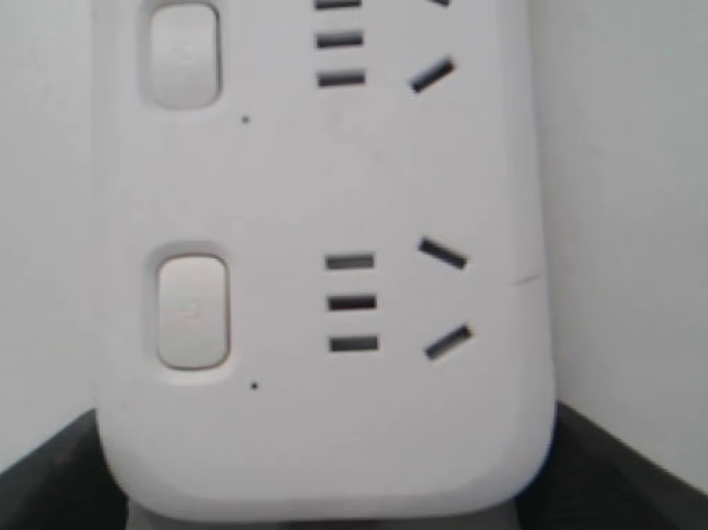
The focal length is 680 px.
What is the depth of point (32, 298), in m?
0.135
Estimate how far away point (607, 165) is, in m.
0.131
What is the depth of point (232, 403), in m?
0.096
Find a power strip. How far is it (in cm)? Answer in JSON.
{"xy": [326, 312], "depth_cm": 9.7}
